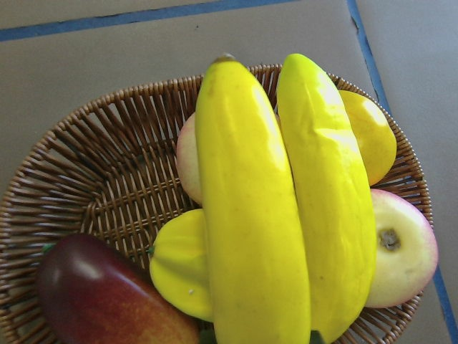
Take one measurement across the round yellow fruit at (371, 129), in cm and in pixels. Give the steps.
Real size ~ 5.8 cm
Edge pixels: (360, 94), (386, 173)
Size in pixels = sqrt((386 - 360)**2 + (173 - 94)**2) = 83 px
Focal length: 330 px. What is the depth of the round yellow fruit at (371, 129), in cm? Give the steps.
Depth = focal length * real size / size in pixels = 330 * 5.8 / 83 = 23.1 cm
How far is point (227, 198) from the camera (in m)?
0.136
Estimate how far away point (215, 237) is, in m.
0.139
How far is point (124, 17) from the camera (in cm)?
28.2
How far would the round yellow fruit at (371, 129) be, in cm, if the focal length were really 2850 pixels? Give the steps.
Depth = focal length * real size / size in pixels = 2850 * 5.8 / 83 = 199.2 cm
